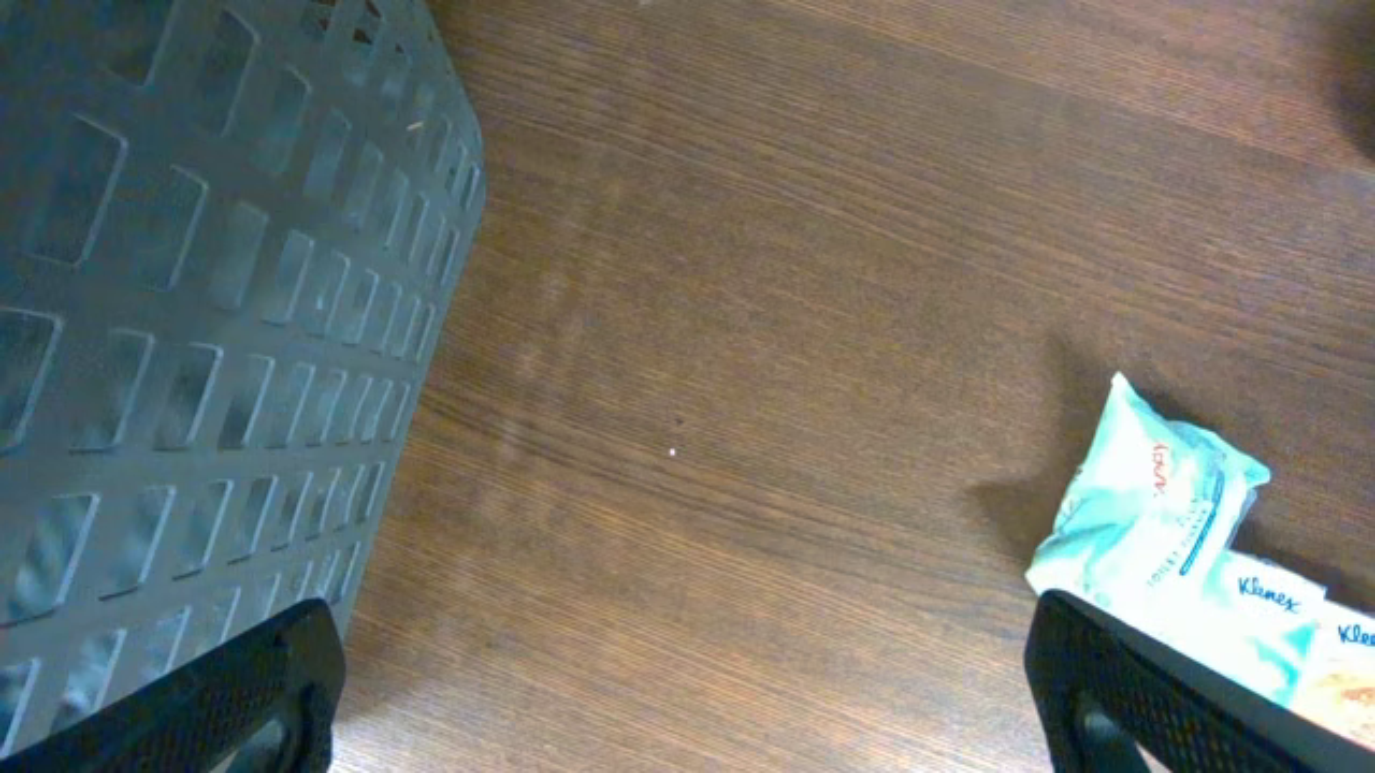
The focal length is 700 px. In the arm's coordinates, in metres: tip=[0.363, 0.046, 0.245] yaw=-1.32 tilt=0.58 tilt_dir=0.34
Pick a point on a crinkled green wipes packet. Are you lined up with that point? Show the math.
Crinkled green wipes packet: at (1163, 490)
Spot straight below the gripper: (716, 519)
Offset right in the image ≈ 0.197 m
Offset up in the image ≈ 0.017 m
Image right, in the arm's axes = (cos(yaw), sin(yaw)) = (cos(-1.32), sin(-1.32)) = (0.248, -0.969)
Image up, in the arm's axes = (-sin(yaw), cos(yaw)) = (0.969, 0.248)
Move = offset right · image right + offset up · image up = 0.197 · (0.248, -0.969) + 0.017 · (0.969, 0.248) = (0.065, -0.187) m
Target = tip + move = (0.363, 0.046) + (0.065, -0.187) = (0.428, -0.141) m
Length of the move = √(0.065² + (-0.187)²) = 0.198 m
Lined up (within 0.02 m)? 0.198 ≥ 0.02, so no
